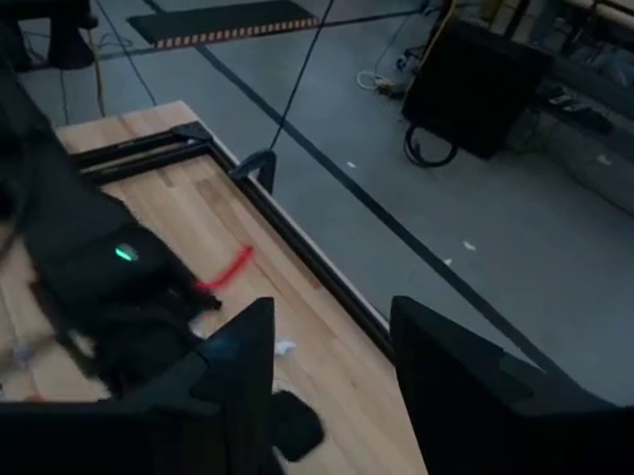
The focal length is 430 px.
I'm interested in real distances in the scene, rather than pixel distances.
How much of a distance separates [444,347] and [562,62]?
2802mm

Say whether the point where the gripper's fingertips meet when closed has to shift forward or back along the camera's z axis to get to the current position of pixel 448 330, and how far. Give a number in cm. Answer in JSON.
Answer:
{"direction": "back", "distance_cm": 2.5}

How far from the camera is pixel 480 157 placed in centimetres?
260.6

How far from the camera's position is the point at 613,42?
2.456m

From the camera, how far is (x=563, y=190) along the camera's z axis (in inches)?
99.96

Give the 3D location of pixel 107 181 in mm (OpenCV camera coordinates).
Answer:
(-356, -96, 711)

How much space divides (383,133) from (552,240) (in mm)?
1072

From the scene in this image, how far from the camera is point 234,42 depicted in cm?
307.3

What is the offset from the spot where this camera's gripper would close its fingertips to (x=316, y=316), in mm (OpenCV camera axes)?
(-5, 94, 509)

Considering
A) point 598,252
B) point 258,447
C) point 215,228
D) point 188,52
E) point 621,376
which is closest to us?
point 258,447

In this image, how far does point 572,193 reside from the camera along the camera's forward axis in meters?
2.535

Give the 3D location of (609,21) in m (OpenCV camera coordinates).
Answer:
(1.442, -1.067, 2.208)

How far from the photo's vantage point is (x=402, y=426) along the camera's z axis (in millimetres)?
534

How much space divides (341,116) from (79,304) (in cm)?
254.9

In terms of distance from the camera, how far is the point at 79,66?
2.409m

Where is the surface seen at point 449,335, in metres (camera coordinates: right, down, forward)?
(0.025, 0.018, 0.082)

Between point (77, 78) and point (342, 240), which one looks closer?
point (342, 240)

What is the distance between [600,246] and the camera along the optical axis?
224.7 centimetres

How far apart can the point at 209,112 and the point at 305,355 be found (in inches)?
83.27

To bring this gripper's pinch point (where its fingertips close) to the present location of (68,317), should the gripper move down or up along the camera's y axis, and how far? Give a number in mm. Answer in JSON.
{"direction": "down", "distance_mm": 26}

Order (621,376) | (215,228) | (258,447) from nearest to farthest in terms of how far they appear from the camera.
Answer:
(258,447), (215,228), (621,376)

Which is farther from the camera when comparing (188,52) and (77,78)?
(188,52)

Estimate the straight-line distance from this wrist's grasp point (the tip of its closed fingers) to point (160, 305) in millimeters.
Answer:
180

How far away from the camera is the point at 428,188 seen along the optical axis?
231.0 centimetres

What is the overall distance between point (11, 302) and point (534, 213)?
238.1cm

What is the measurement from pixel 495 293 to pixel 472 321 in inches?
8.44

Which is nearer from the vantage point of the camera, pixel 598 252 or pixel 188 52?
pixel 598 252
